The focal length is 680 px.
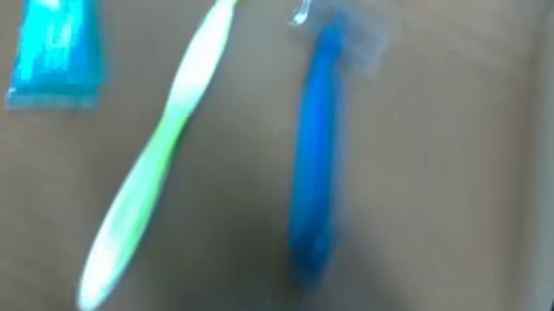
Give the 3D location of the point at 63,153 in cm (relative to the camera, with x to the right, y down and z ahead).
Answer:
(-7.7, -0.1, 23.9)

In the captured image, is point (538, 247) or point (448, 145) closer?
point (538, 247)

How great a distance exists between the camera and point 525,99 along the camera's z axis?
30.9 centimetres

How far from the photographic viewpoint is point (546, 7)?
348 millimetres

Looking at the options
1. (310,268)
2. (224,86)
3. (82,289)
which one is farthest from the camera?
(224,86)

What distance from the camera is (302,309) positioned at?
9.15 inches

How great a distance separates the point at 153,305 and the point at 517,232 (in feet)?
0.46

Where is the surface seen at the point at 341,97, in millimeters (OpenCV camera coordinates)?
(26, -25, 285)

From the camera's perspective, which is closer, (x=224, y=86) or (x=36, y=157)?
(x=36, y=157)

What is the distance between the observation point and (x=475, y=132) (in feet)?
0.96

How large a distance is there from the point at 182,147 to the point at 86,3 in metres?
0.08

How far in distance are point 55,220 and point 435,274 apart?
0.441ft

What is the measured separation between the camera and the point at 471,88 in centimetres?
30.5

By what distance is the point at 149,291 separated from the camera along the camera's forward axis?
0.728 feet

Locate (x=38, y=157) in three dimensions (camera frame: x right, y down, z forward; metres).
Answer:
(-0.085, 0.001, 0.236)

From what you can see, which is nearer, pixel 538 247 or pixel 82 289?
pixel 82 289

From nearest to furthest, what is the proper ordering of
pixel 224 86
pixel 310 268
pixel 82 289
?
pixel 82 289 → pixel 310 268 → pixel 224 86

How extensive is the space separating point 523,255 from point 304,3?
0.456 feet

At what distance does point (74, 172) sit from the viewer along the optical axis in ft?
0.78

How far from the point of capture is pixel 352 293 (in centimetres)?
24.0

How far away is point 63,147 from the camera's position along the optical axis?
0.24 m

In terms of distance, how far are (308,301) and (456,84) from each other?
0.413ft

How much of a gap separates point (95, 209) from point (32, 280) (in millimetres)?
32
